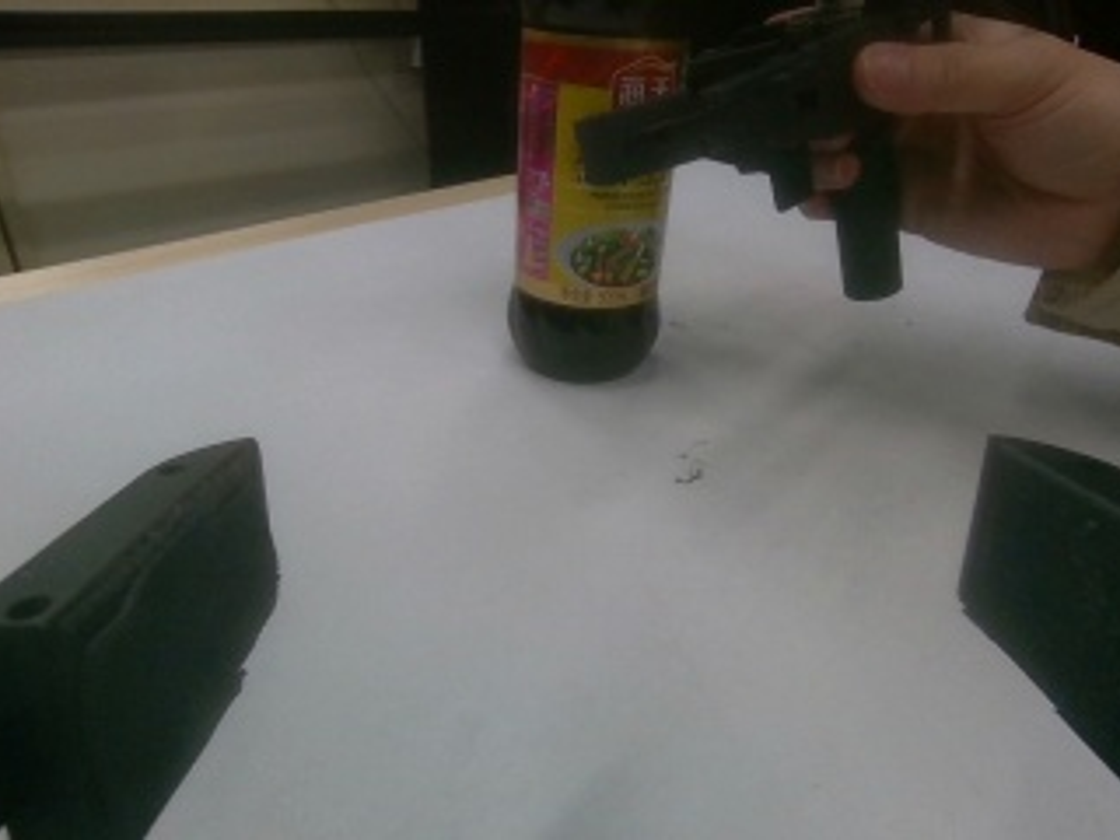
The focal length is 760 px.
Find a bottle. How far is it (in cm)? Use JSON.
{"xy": [600, 43], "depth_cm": 25.1}
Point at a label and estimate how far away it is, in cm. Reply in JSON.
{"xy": [589, 229], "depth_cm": 28.2}
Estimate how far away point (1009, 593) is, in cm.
8.5
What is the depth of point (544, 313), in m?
0.303
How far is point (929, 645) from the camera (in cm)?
20.3
